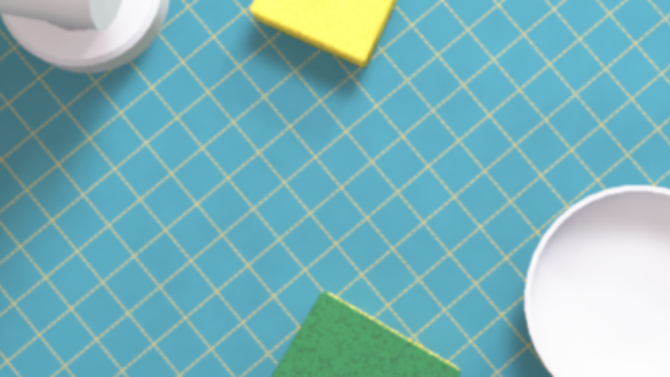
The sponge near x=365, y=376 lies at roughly 36 inches from the camera.
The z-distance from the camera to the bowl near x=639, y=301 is 36 inches.
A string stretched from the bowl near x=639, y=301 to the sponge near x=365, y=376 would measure 8 inches.
